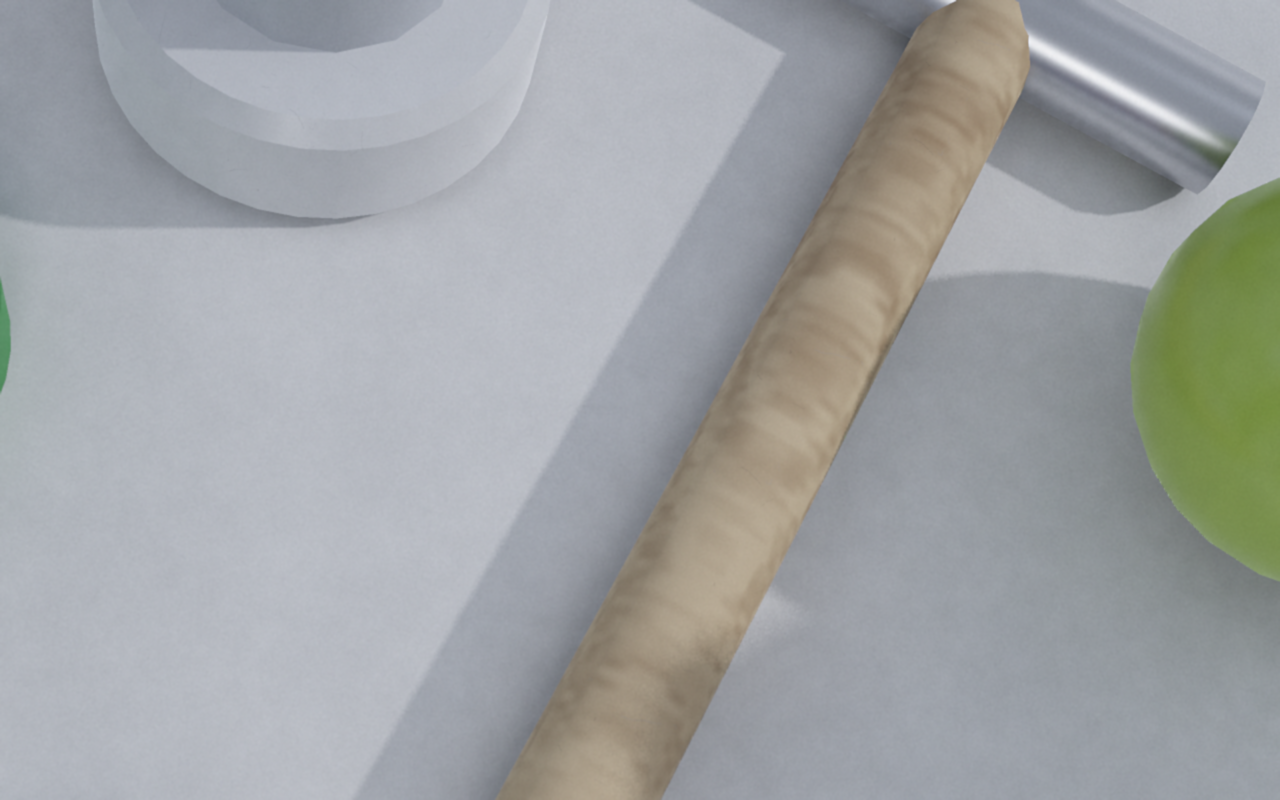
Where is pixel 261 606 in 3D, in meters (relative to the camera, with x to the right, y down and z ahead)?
(-0.067, 0.037, 0.375)

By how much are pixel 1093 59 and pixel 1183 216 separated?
0.042 meters

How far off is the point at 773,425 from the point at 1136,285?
100 mm

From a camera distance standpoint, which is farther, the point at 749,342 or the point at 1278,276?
the point at 749,342

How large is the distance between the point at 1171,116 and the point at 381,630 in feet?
0.615

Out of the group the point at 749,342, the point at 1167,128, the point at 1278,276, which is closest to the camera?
the point at 1278,276

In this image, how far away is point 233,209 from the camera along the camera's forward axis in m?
0.403

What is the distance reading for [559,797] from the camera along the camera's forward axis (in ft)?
1.136

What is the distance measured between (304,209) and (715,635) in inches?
4.46

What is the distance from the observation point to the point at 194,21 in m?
0.376

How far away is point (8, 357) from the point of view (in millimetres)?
382

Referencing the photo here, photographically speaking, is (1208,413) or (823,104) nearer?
(1208,413)

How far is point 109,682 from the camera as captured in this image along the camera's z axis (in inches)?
14.37

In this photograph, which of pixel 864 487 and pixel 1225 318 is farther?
pixel 864 487

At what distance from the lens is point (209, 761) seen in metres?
0.363

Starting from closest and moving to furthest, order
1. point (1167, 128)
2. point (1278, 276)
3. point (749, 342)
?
point (1278, 276) → point (749, 342) → point (1167, 128)

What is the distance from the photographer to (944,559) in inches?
15.84

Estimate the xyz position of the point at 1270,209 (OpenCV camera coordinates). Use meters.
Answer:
(0.112, -0.034, 0.373)

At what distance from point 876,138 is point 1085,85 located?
4.8cm

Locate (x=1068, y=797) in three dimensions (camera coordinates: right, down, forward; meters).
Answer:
(0.079, 0.073, 0.389)

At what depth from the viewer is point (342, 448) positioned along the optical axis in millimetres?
389

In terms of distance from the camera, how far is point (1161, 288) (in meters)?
0.388

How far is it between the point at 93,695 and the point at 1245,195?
225mm
